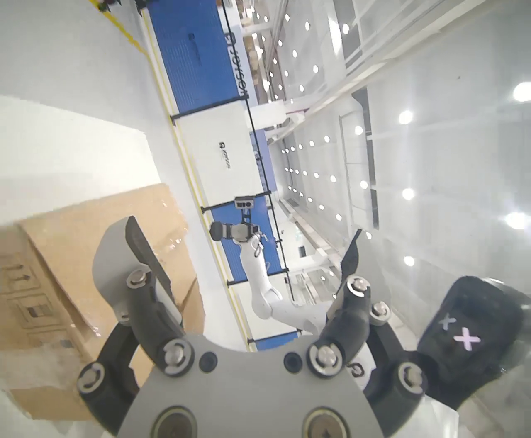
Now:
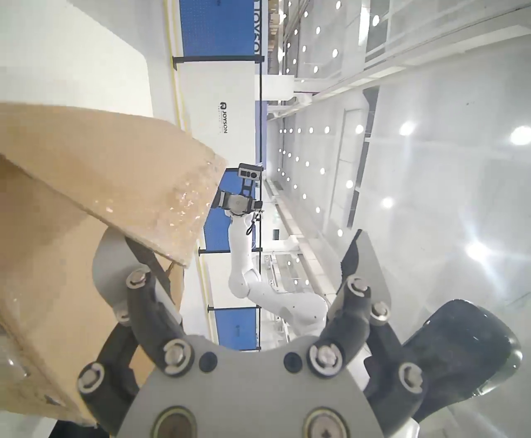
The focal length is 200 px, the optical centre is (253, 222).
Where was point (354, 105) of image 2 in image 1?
[346, 109]
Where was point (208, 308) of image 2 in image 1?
[248, 341]
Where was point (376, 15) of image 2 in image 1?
[344, 24]
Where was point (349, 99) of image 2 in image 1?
[341, 106]
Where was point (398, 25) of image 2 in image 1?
[367, 27]
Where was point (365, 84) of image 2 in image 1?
[352, 88]
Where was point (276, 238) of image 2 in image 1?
[303, 255]
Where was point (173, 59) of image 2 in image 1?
[171, 117]
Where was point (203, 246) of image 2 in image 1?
[231, 278]
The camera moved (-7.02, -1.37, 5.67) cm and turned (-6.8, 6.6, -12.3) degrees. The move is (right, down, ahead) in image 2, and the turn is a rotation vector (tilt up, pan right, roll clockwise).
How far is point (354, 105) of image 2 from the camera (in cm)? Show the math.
Same point in image 1: (346, 109)
Lens distortion: small
Corrected for the turn = (346, 109) rotated by (6.8, -6.6, 12.3) degrees = (349, 104)
Disparity in x = 349 - 354 = -5 px, too small to triangulate
Estimated depth ~ 493.2 cm
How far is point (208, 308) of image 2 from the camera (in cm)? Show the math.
Same point in image 1: (248, 341)
Lens distortion: small
Corrected for the turn = (248, 341) rotated by (6.8, -6.6, 12.3) degrees = (204, 307)
Disparity in x = 204 - 208 = -4 px, too small to triangulate
Estimated depth ~ 401.4 cm
